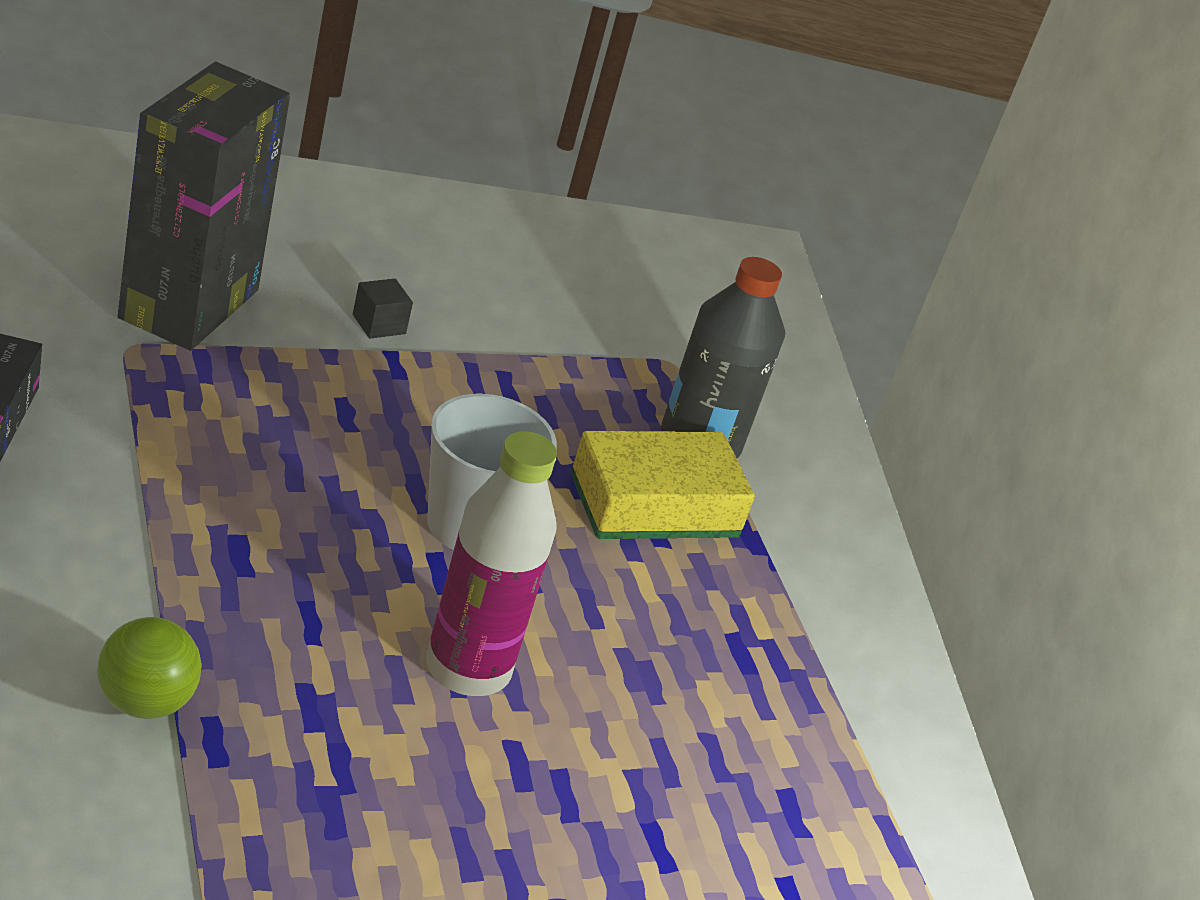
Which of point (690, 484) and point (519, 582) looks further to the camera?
point (690, 484)

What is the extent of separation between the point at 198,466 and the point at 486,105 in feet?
6.526

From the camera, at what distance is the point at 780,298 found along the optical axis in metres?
1.612

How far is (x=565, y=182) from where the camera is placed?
9.986 feet

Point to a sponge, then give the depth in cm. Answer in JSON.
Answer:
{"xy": [661, 485], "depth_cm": 131.0}

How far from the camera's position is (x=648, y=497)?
129.8 centimetres

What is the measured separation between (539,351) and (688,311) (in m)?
0.154

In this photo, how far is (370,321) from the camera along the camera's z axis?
4.665 ft

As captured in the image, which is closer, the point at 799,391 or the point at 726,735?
the point at 726,735

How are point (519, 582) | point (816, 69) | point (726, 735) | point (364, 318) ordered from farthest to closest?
1. point (816, 69)
2. point (364, 318)
3. point (726, 735)
4. point (519, 582)

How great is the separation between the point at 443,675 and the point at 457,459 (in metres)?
0.138

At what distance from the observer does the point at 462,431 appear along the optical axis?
1.278 meters

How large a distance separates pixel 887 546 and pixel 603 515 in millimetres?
223

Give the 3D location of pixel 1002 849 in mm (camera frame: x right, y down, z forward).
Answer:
(245, 244, 1182)

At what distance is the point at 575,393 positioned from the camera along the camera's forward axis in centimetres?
143.5

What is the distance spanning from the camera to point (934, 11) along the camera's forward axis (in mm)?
3565

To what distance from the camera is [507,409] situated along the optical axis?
127.6 centimetres

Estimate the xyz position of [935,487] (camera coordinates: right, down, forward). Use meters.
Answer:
(0.297, 0.033, 1.716)

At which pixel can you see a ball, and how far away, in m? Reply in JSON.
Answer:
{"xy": [149, 668], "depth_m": 1.059}
